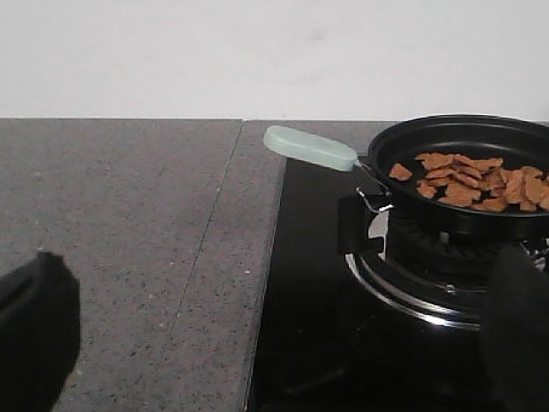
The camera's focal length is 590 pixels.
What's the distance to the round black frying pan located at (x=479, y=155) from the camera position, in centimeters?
The camera is 48.0 cm from the round black frying pan located at (x=479, y=155).
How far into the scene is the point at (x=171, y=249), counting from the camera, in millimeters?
Roughly 497 mm from the viewpoint.
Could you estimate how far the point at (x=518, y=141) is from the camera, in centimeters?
I'd estimate 47.7 cm.
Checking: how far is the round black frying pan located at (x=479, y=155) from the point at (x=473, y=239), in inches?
My estimate is 4.1 in.
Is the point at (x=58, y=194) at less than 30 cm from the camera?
No.
